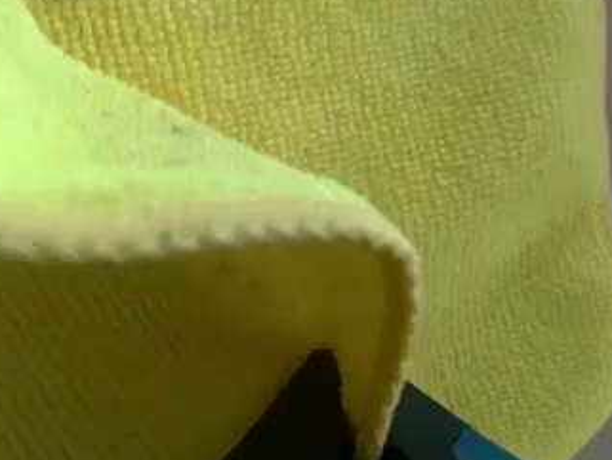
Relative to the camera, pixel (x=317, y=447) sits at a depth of 0.069 m.
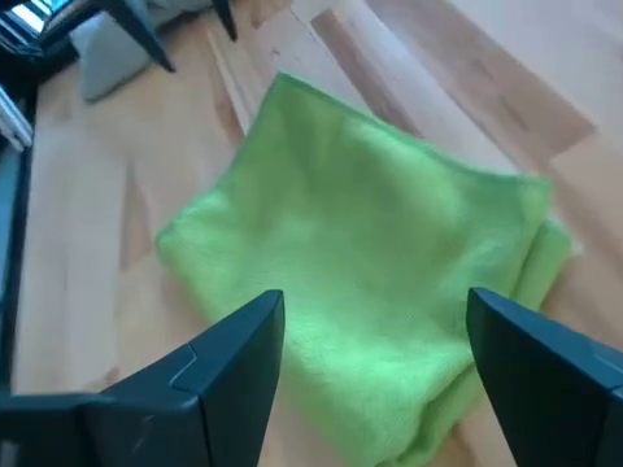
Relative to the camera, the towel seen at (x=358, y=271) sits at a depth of 0.220 m.
